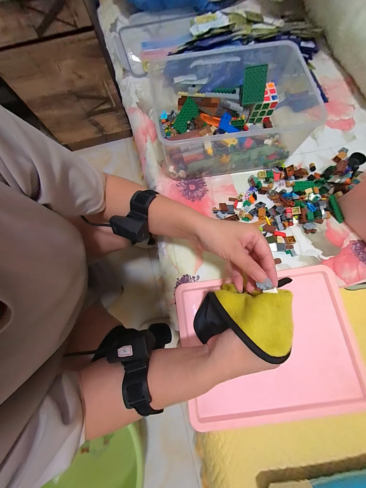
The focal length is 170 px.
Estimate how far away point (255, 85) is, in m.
0.383
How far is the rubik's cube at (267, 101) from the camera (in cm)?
42.9
